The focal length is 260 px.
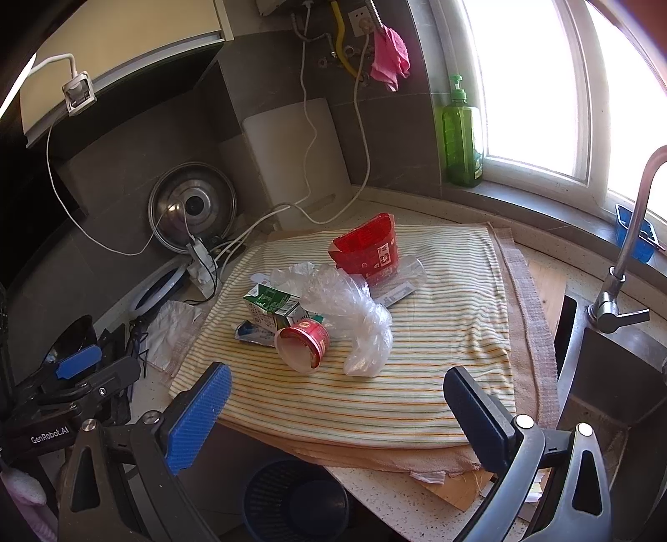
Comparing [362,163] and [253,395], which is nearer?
[253,395]

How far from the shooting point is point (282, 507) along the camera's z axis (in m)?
0.486

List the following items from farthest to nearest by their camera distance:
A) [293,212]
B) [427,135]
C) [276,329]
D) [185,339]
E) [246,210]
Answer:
[246,210]
[293,212]
[427,135]
[185,339]
[276,329]

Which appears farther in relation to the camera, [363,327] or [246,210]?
[246,210]

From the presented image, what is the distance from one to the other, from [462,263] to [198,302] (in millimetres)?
595

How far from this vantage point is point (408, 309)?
386 mm

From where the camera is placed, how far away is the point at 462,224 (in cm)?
54.1

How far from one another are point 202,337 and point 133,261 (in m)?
0.496

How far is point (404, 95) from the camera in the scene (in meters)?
0.490

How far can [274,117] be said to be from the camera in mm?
586

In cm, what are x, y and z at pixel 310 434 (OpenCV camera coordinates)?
(-3.1, 18.0, 28.0)

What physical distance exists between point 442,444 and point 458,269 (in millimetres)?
300

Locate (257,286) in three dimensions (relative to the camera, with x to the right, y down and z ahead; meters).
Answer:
(-0.134, -0.004, 0.428)

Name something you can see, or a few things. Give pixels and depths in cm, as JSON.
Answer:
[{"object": "cup", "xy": [303, 344], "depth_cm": 34.0}]

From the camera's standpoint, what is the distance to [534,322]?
0.300 meters

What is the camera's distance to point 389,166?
0.671m

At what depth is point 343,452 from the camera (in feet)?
0.853

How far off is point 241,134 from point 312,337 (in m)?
0.575
